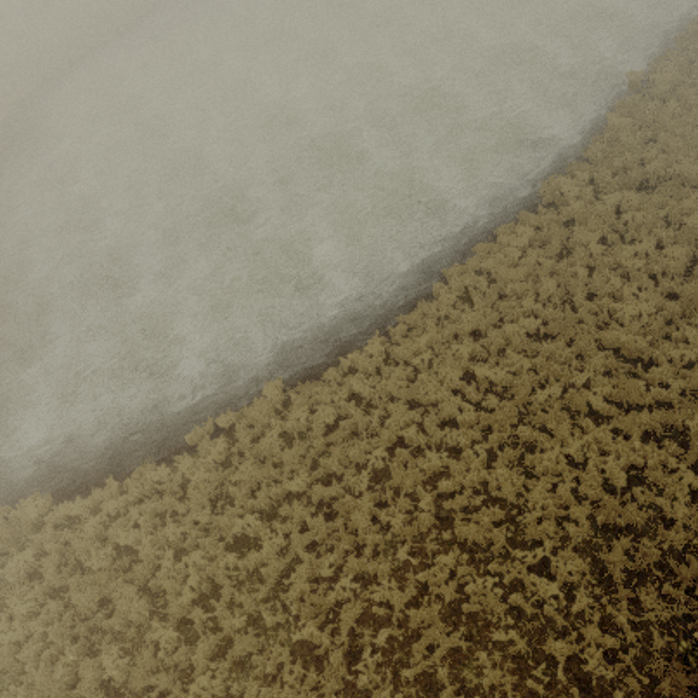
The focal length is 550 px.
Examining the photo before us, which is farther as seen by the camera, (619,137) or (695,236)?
(619,137)

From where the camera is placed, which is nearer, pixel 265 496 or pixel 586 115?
pixel 265 496

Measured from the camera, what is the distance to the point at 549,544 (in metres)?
10.6

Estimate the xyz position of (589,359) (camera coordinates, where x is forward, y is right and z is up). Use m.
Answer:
(12.79, 5.54, -0.19)

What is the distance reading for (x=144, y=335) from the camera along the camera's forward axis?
17592 mm

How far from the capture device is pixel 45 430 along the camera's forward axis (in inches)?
625

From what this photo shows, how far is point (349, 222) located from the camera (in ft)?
62.9

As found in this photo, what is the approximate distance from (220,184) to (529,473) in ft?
56.4

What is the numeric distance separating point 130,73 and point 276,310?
87.7ft

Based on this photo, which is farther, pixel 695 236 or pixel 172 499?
pixel 695 236

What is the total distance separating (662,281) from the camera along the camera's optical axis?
544 inches

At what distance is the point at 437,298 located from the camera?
610 inches

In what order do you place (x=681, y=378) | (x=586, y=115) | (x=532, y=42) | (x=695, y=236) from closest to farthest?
1. (x=681, y=378)
2. (x=695, y=236)
3. (x=586, y=115)
4. (x=532, y=42)

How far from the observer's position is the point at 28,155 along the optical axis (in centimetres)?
2878

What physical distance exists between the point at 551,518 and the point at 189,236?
1580 centimetres

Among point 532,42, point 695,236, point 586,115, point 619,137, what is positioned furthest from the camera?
point 532,42

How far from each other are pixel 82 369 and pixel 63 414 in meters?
1.61

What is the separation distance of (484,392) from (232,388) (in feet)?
21.7

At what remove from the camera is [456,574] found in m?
10.9

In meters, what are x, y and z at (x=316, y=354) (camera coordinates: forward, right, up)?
(15.28, -0.90, -0.08)

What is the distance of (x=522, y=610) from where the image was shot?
10.3 m

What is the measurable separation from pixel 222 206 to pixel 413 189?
7612 millimetres

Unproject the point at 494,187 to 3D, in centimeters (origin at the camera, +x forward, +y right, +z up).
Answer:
(1837, 496, 554)
